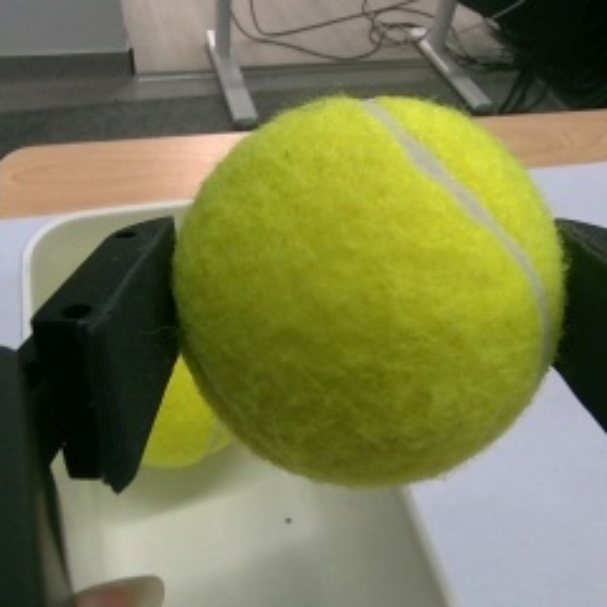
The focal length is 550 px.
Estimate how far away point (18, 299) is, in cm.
28.4
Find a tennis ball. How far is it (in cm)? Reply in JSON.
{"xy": [367, 266], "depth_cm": 6.2}
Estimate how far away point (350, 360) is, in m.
0.06
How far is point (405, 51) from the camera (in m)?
2.06
